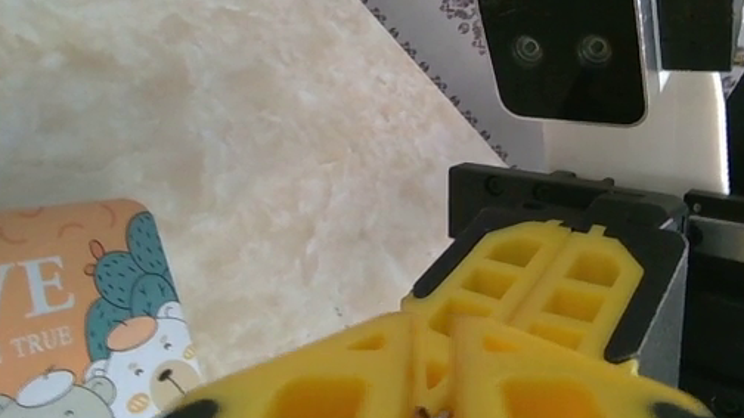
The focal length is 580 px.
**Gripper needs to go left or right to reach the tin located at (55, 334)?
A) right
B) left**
B) left

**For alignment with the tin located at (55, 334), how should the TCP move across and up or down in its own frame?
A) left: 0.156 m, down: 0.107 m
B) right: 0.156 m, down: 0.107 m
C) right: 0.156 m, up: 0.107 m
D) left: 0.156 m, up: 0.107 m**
A) left: 0.156 m, down: 0.107 m

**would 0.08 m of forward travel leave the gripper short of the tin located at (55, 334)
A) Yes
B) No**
A) Yes

